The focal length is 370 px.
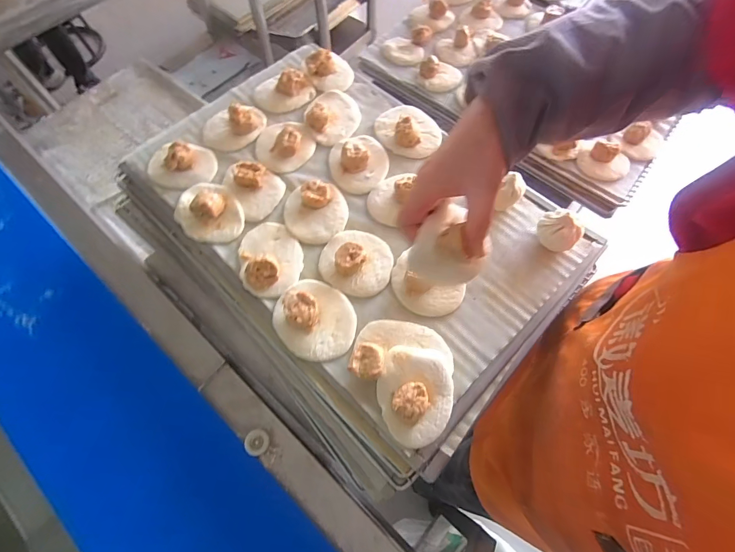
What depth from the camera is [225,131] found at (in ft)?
1.890

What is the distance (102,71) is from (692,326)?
2899 mm

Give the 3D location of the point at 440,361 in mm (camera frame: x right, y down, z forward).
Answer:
(84, 98, 425)

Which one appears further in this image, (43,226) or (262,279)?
(43,226)

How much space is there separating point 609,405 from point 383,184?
38.5 cm

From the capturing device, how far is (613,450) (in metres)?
0.286

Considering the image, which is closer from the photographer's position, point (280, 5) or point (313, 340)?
point (313, 340)

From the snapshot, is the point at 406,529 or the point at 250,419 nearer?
the point at 250,419

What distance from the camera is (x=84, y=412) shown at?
545 millimetres

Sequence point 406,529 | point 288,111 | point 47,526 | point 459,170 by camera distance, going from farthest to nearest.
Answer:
point 406,529 → point 288,111 → point 47,526 → point 459,170

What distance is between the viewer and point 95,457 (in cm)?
51.8

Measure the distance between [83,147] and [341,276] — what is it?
84.7cm

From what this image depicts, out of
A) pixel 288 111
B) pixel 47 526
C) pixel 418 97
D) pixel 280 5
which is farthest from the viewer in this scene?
pixel 280 5

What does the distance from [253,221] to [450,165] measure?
1.049ft

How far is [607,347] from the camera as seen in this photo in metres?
0.301

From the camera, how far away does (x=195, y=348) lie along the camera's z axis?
1.793ft

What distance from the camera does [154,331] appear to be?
549 mm

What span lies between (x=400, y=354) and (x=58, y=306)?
1.770ft

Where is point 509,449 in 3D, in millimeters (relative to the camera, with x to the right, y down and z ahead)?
(218, 267, 569)

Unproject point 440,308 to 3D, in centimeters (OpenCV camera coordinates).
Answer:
(9.3, 4.1, 46.8)

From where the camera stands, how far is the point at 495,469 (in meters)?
0.605

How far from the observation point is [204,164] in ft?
1.826

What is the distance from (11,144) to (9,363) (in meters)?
0.431
